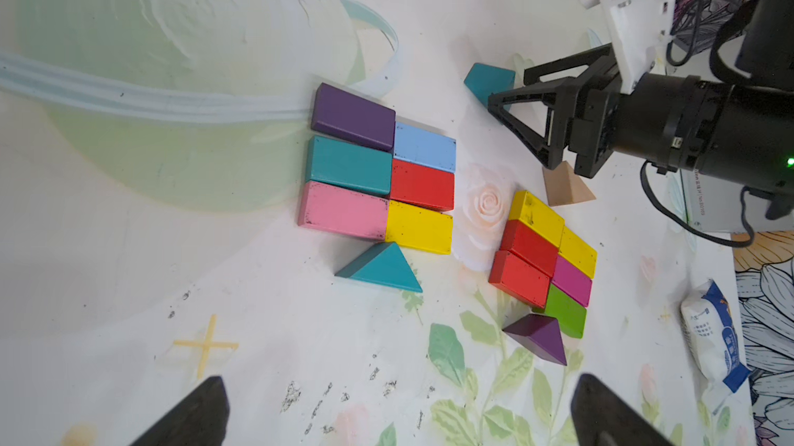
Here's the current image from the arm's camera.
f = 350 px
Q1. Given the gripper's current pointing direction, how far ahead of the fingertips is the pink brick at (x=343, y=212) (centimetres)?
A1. Looks like 14.8 centimetres.

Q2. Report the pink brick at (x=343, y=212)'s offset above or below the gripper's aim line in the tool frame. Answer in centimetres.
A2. The TCP, moving up or down in the gripper frame to center on the pink brick at (x=343, y=212), needs to go 2.8 centimetres down.

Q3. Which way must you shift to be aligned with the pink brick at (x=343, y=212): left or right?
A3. The answer is left.

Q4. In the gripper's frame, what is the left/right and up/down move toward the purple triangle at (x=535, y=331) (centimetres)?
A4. To center the purple triangle at (x=535, y=331) on the tool axis, the gripper moves 11.2 centimetres right and 14.2 centimetres down.

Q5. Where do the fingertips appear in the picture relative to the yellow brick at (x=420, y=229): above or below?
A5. The fingertips appear below the yellow brick at (x=420, y=229) in the picture.

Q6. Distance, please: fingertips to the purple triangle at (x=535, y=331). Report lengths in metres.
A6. 0.240 metres.

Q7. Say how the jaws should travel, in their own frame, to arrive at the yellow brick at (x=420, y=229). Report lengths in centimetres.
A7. The hand-frame displacement from the fingertips to the yellow brick at (x=420, y=229) is 1.2 centimetres right, 5.3 centimetres down and 16.9 centimetres forward.

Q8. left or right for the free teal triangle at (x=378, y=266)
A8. The free teal triangle at (x=378, y=266)? left.

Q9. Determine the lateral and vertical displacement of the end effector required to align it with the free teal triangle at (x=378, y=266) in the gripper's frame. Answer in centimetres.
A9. It's 1.7 centimetres left and 5.4 centimetres down in the gripper's frame.

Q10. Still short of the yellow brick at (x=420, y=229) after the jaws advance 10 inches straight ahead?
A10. no

